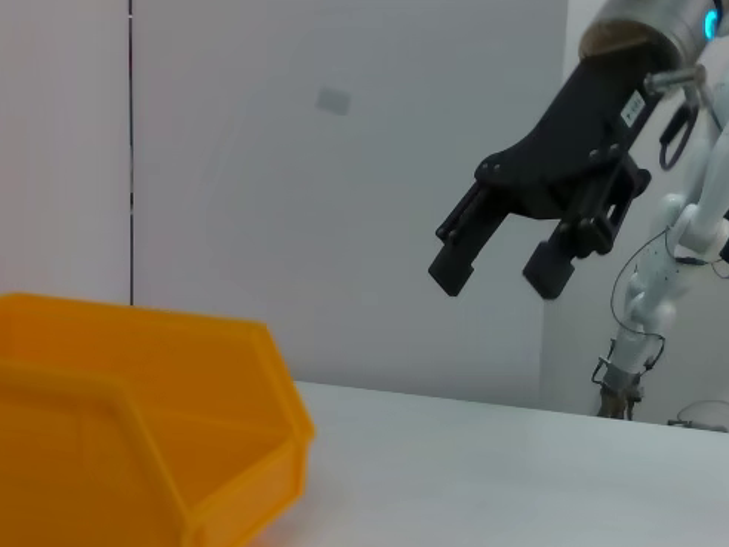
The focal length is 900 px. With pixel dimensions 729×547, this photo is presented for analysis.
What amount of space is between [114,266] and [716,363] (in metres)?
1.847

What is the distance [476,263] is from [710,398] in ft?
5.646

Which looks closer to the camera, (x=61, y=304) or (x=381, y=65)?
(x=61, y=304)

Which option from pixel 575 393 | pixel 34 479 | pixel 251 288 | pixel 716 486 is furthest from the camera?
pixel 575 393

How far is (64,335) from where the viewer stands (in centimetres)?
56.0

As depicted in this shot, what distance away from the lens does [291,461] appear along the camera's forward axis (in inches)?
19.65

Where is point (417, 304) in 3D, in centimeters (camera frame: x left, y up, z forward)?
(-4.9, -2.9, 83.8)

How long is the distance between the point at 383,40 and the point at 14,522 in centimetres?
53.4

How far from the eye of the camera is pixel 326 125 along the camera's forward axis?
835 mm

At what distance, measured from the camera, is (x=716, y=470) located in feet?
2.183

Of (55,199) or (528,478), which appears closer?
(528,478)

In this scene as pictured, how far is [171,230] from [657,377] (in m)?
1.765

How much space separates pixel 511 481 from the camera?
625 mm

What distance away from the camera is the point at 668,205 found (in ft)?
6.613

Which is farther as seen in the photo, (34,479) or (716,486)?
(716,486)

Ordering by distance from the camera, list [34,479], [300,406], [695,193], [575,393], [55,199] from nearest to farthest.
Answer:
[34,479] < [300,406] < [55,199] < [695,193] < [575,393]

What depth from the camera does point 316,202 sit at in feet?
2.776

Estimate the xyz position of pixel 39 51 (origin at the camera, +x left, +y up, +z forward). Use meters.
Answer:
(0.260, 0.178, 0.727)

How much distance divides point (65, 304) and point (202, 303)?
0.324m

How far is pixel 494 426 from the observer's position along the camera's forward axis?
2.428ft

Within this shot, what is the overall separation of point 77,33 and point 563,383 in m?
1.819

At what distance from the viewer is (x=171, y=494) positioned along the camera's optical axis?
0.398 metres

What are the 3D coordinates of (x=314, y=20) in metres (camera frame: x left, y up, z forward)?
(0.045, 0.231, 0.825)
